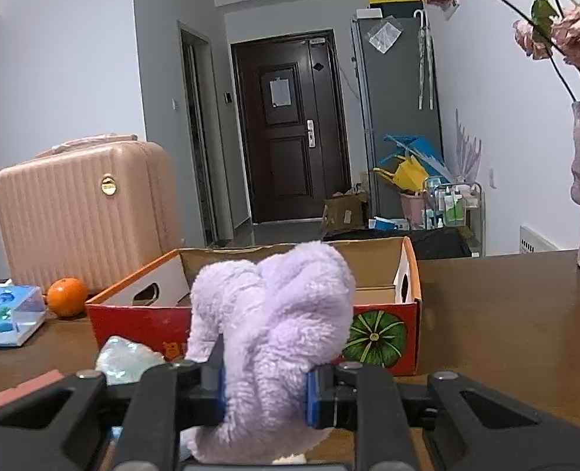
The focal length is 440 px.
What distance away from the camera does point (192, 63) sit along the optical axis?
12.805 feet

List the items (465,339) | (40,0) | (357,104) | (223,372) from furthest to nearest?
(357,104) → (40,0) → (465,339) → (223,372)

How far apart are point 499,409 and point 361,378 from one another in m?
0.033

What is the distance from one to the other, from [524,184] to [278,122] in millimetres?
3760

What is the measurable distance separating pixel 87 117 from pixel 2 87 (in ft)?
3.163

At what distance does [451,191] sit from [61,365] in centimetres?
184.8

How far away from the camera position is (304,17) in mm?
4498

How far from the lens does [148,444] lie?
6.3 centimetres

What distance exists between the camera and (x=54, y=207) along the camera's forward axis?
2.030ft

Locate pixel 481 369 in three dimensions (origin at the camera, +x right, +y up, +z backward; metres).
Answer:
(0.172, -0.119, -0.353)

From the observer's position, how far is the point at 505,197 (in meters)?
1.657

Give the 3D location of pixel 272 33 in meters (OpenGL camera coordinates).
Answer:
(-0.182, 2.303, -4.602)

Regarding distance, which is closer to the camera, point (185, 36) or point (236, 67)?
point (185, 36)

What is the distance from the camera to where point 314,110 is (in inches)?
188.63

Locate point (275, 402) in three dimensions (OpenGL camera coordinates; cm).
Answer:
(-0.4, -4.3, -10.7)

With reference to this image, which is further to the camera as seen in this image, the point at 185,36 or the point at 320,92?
the point at 320,92

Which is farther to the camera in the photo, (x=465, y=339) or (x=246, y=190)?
(x=246, y=190)

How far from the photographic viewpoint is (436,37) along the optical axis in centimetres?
256.1

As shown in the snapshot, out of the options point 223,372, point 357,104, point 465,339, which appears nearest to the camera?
point 223,372

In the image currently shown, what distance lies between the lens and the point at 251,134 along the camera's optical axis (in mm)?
4949

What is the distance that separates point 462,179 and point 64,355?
237.4cm

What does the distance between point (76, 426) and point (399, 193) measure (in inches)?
118.95

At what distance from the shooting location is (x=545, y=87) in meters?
1.107
